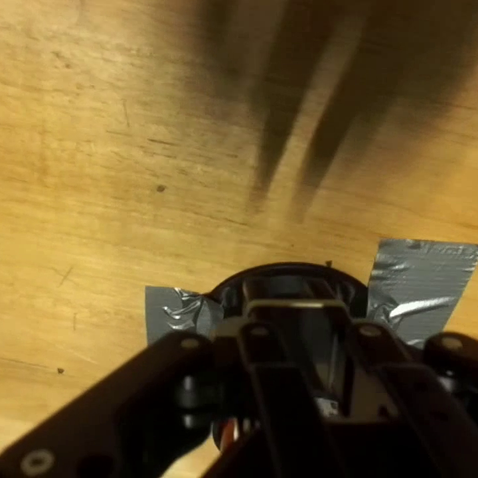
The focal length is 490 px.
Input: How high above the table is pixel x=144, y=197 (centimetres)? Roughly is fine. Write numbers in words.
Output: Zero centimetres.
